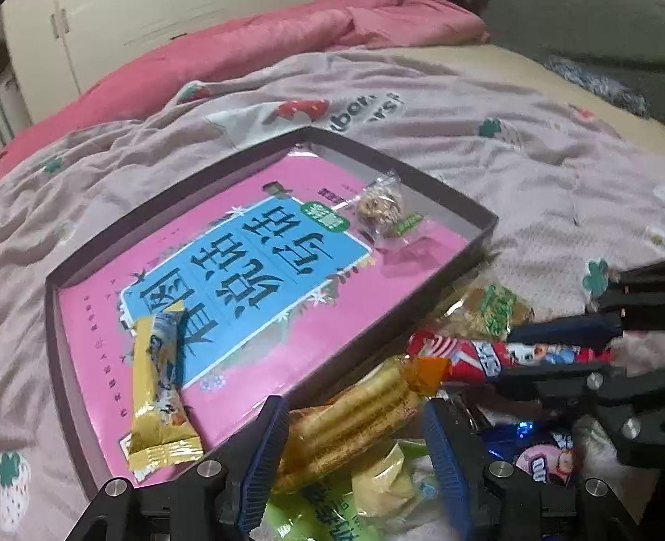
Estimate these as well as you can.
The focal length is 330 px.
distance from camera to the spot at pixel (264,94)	44 cm
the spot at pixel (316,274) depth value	22 cm
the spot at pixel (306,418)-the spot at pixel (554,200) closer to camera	the spot at pixel (306,418)
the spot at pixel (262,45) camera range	64 cm
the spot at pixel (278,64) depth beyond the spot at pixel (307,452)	41 cm
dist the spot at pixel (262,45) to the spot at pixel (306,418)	80 cm
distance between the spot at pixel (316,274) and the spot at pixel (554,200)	23 cm
